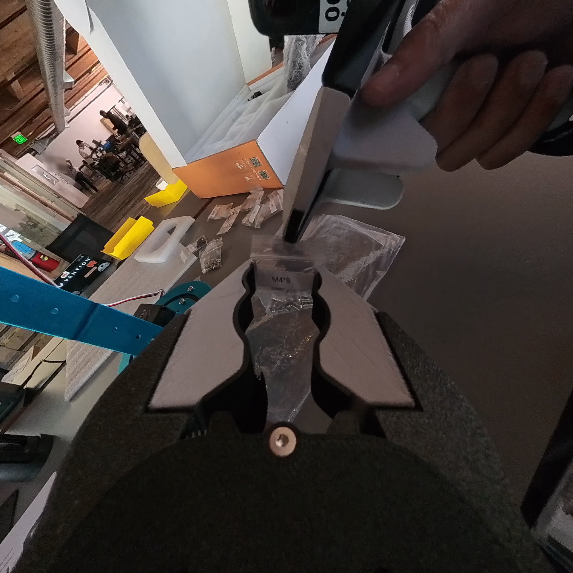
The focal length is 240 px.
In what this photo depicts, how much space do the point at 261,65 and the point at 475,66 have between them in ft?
2.16

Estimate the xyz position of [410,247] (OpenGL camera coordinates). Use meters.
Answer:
(0.118, 0.037, -0.228)

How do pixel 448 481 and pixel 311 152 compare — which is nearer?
pixel 448 481

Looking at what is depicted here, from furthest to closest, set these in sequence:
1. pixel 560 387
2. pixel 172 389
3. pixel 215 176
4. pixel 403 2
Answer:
pixel 215 176 > pixel 560 387 > pixel 403 2 > pixel 172 389

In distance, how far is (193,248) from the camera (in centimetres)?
44.6

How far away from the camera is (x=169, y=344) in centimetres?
7.9

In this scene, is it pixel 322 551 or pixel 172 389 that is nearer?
pixel 322 551

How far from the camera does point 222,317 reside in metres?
0.09

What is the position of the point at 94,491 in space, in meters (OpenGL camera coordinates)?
(-0.038, -0.040, -0.047)

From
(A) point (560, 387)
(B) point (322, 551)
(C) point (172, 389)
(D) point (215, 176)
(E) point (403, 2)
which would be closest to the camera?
(B) point (322, 551)

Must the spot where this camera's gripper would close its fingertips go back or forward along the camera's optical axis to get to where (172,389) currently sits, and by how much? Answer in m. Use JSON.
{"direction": "back", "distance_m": 0.087}

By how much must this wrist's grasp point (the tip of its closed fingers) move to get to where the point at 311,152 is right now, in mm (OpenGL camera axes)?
(11, 46, 44)

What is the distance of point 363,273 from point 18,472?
505 mm

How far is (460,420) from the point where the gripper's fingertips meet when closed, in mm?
113

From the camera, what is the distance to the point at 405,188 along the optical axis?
27.2cm

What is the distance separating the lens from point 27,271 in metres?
1.92

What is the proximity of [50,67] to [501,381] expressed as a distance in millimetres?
7235

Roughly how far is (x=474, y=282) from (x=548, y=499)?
0.13 meters

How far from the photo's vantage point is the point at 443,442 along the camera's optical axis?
0.06m

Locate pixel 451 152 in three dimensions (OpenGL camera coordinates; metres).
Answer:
(0.096, 0.078, -0.140)

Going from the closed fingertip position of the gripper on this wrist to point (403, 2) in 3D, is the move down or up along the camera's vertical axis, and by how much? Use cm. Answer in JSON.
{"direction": "up", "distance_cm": 11.4}

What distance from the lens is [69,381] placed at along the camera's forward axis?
16.26 inches

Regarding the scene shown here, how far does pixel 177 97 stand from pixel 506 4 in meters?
0.55

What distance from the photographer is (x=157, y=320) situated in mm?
196

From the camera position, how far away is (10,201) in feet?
12.79

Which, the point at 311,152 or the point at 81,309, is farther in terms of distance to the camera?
the point at 81,309

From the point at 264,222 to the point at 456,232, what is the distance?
25.7 cm
